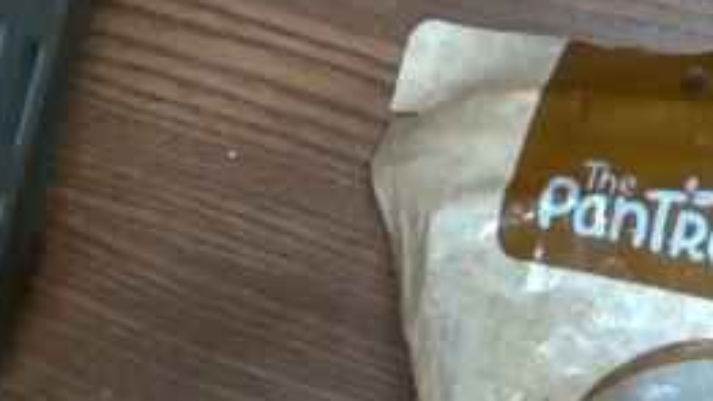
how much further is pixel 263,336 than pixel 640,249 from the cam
approx. 57 millimeters
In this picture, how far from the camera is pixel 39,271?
approx. 264 millimeters
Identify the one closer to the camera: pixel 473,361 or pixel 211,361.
pixel 473,361
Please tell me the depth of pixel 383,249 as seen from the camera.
approx. 250 millimeters
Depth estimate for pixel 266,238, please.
approx. 255 millimeters
